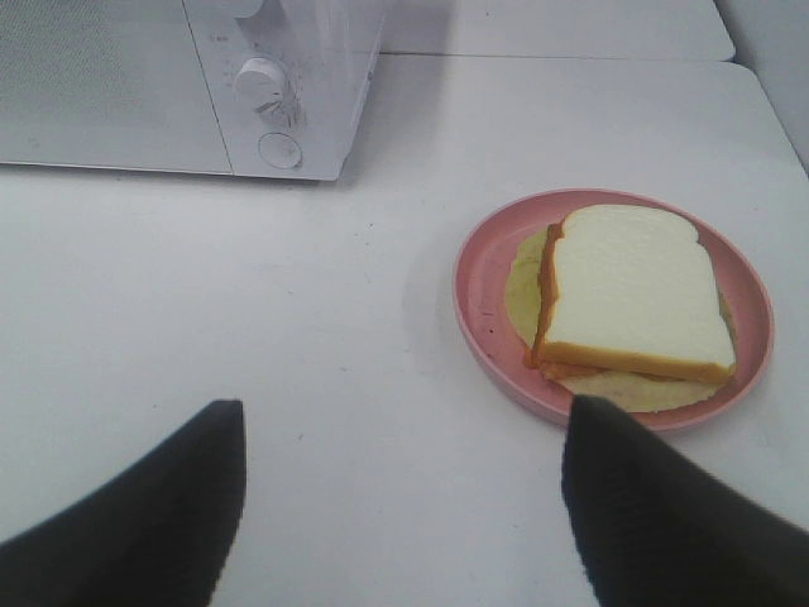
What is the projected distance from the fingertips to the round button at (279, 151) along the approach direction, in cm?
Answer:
42.2 cm
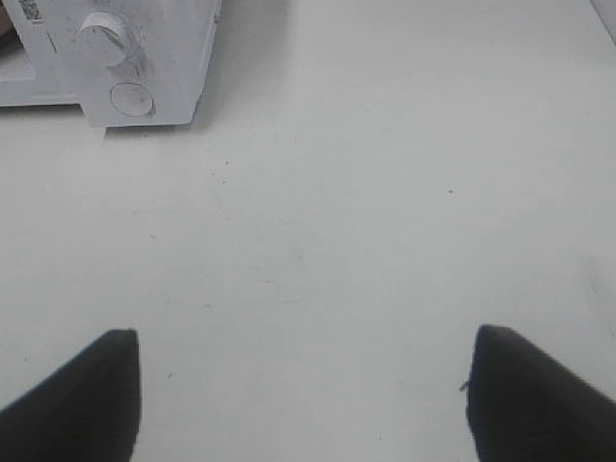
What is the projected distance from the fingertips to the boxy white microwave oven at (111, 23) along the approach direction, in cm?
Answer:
37.2 cm
